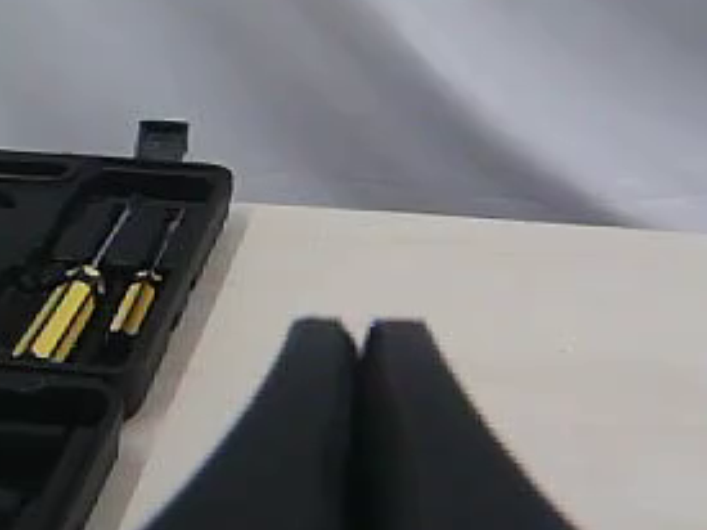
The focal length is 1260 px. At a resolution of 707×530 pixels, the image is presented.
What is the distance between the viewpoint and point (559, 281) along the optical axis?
668 mm

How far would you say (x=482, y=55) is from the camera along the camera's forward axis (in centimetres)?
79.7

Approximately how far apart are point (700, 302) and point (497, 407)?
0.15m

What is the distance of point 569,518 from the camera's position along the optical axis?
499 millimetres

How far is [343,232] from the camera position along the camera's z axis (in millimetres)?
721

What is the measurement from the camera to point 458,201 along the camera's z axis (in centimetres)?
84.8

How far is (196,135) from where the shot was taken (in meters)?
0.85

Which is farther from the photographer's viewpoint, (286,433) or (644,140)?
(644,140)

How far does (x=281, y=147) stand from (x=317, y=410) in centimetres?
76.1

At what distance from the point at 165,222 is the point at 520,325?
0.19 metres

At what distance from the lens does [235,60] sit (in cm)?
82.5

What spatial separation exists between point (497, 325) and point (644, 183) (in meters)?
0.25

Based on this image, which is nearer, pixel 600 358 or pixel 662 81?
pixel 600 358

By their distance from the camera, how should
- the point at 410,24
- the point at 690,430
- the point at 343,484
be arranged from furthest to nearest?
the point at 410,24, the point at 690,430, the point at 343,484

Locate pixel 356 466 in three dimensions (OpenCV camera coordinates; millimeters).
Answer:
(0, 15, 98)

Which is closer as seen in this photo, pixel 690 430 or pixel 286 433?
pixel 286 433

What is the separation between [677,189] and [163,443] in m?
0.43

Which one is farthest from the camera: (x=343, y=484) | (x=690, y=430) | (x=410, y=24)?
(x=410, y=24)

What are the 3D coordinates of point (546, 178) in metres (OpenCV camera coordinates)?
(0.126, -0.056, 0.828)

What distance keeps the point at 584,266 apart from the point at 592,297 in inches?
1.40

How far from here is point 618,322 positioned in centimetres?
63.0

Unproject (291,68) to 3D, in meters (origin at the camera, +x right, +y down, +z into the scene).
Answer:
(-0.040, -0.128, 0.821)

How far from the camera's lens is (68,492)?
1.543 ft
